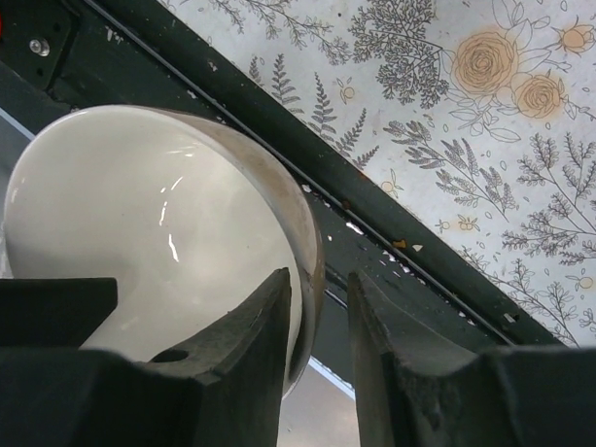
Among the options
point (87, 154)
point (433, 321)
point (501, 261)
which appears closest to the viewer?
point (87, 154)

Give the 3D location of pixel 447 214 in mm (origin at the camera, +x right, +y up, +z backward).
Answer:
(110, 7, -304)

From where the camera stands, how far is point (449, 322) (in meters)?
0.33

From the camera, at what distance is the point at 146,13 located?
0.32 m

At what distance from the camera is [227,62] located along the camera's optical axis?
0.32 meters

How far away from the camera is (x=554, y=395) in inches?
1.20

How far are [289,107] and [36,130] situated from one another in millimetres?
230

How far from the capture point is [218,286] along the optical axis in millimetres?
193

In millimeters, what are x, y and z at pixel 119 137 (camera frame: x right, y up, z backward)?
(-60, 29, -144)

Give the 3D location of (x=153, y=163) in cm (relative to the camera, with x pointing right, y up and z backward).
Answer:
(-5.6, 2.3, -16.7)

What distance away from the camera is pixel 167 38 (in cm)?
32.5

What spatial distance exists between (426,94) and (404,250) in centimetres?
11.8

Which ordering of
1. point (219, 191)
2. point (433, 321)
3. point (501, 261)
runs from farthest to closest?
point (433, 321)
point (501, 261)
point (219, 191)

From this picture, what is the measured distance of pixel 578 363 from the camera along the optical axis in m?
0.03

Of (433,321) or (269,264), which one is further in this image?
(433,321)

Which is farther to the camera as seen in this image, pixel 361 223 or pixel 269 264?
pixel 361 223

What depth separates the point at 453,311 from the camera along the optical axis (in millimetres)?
325

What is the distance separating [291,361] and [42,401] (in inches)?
4.28

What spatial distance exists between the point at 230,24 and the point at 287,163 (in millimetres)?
107

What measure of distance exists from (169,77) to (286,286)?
25.8 centimetres

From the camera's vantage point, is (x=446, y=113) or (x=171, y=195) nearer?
(x=171, y=195)

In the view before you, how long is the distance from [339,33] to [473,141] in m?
0.12

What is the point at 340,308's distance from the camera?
13.73 inches
